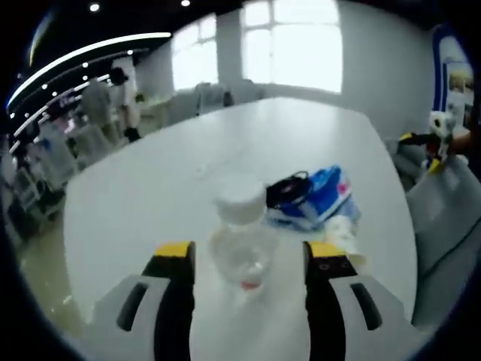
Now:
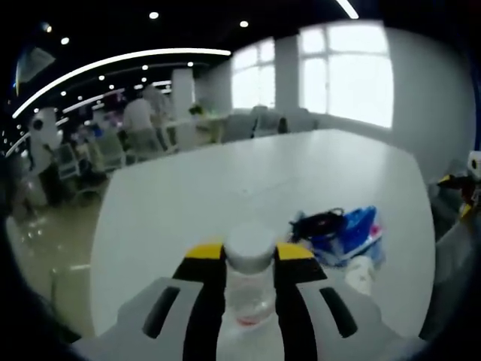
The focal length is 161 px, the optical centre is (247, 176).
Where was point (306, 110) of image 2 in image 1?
[250, 82]
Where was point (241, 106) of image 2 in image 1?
[184, 86]
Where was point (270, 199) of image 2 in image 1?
[228, 174]
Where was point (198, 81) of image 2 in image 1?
[138, 68]
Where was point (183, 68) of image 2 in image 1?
[123, 57]
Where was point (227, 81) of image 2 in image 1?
[168, 63]
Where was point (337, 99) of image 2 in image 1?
[282, 67]
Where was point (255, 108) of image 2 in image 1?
[197, 86]
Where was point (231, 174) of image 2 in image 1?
[183, 156]
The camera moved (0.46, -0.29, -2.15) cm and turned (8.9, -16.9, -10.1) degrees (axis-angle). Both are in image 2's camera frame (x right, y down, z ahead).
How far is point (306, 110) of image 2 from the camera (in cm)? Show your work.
In image 1: (250, 82)
Lens distortion: too large to triangulate
Depth ≈ 162.5 cm
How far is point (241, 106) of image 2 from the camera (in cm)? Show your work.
In image 1: (184, 86)
Lens distortion: too large to triangulate
Depth ≈ 406.3 cm
